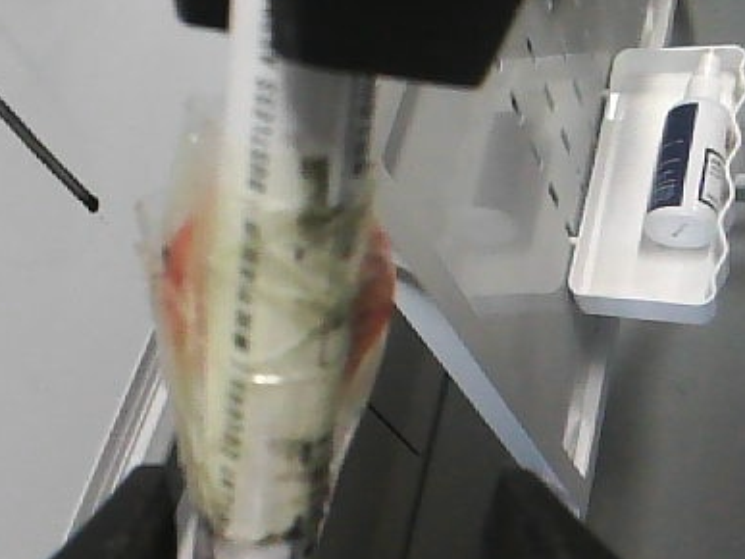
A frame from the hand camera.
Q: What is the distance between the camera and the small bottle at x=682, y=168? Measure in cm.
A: That's 57 centimeters.
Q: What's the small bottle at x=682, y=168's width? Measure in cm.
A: That'd be about 4 centimeters.
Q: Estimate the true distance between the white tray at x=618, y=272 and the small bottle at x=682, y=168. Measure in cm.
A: Roughly 7 centimeters in a straight line.
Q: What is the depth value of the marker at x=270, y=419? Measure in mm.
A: I'd estimate 102 millimeters.
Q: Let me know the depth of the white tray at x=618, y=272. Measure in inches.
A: The depth is 23 inches.
